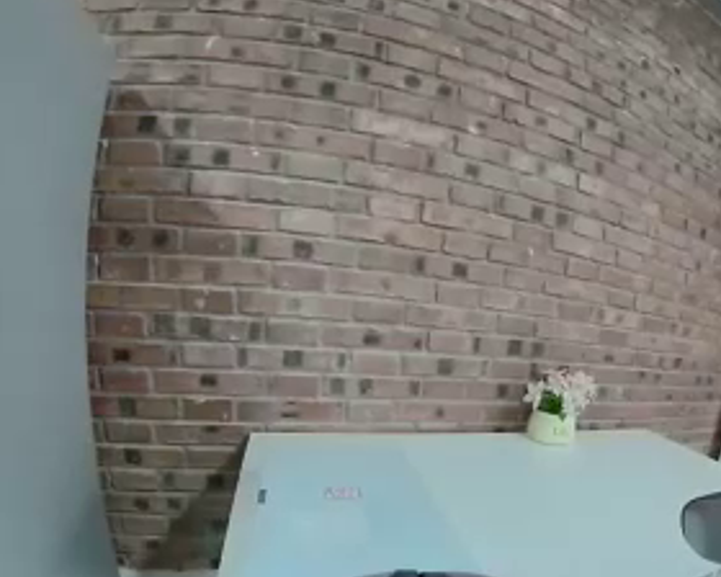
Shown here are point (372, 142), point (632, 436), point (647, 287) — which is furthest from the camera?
point (647, 287)

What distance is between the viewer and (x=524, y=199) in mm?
927

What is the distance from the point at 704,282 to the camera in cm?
108.8

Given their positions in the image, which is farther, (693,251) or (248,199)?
(693,251)

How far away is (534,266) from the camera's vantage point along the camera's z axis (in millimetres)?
936

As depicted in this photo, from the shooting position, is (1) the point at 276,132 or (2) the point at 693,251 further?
(2) the point at 693,251

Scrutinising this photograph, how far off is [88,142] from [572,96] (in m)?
1.113

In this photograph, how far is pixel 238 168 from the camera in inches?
31.41

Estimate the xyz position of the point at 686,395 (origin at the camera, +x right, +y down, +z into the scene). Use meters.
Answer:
(1.184, 0.333, 1.088)

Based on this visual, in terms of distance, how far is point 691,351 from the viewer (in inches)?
42.71

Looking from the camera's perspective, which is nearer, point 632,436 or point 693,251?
point 632,436

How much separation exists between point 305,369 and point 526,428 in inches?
23.11

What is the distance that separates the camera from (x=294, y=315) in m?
0.824

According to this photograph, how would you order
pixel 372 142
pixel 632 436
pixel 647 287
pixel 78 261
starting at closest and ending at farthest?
pixel 78 261 < pixel 372 142 < pixel 632 436 < pixel 647 287

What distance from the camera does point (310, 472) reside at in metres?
0.516

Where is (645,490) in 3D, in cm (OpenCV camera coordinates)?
(57.6, 38.5, 58.4)

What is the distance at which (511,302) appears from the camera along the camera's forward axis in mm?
925

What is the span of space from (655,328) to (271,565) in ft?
4.175

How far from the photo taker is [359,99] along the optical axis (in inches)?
33.16

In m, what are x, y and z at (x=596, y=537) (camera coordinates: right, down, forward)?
(0.358, 0.365, 0.440)

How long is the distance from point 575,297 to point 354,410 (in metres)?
0.665

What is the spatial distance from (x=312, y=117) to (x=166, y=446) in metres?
0.769

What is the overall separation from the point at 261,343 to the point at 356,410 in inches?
10.26
